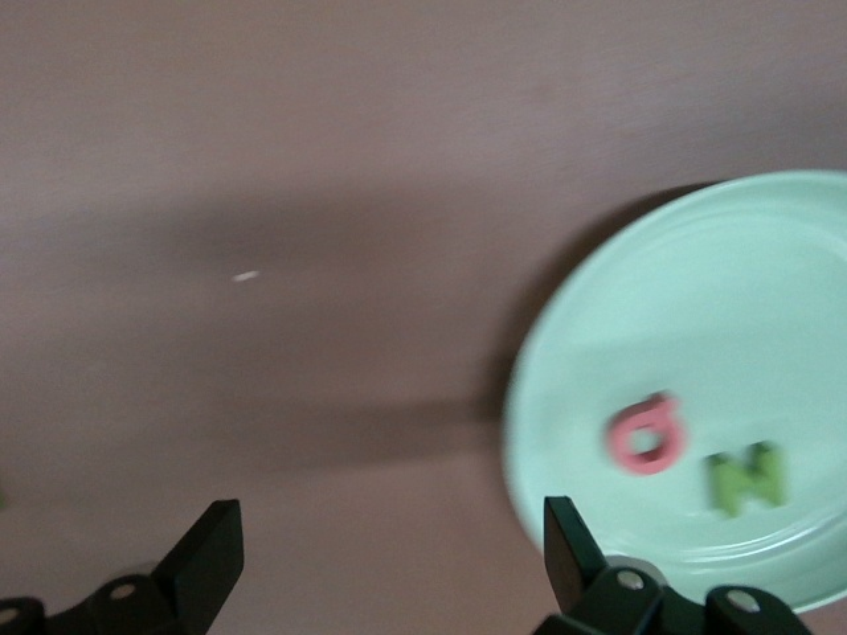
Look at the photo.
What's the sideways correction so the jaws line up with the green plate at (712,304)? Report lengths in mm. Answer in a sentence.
In the left-right direction, the green plate at (712,304) is displaced from the claw by 130 millimetres to the right.

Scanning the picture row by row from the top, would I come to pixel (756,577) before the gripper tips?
No.

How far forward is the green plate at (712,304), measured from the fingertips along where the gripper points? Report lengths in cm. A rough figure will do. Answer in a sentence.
The fingertips would draw level with the green plate at (712,304) after a forward move of 5 centimetres.

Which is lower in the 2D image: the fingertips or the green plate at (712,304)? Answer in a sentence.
In the 2D image, the fingertips appear lower than the green plate at (712,304).

